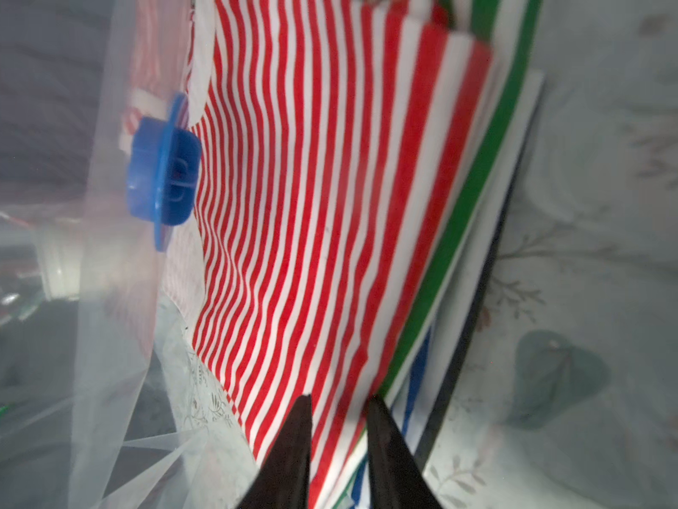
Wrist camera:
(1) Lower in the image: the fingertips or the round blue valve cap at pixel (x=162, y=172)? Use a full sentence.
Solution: The fingertips are lower in the image.
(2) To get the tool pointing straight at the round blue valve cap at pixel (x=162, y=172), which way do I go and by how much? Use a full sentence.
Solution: Lining the jaws up with the round blue valve cap at pixel (x=162, y=172) requires a translation of 5.7 centimetres left and 6.8 centimetres up.
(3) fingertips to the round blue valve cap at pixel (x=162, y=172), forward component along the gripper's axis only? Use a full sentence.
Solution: The axial distance from the jaws to the round blue valve cap at pixel (x=162, y=172) is 2.8 centimetres.
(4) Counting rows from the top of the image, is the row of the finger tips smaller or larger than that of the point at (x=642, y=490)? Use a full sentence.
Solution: The row number is smaller for the finger tips.
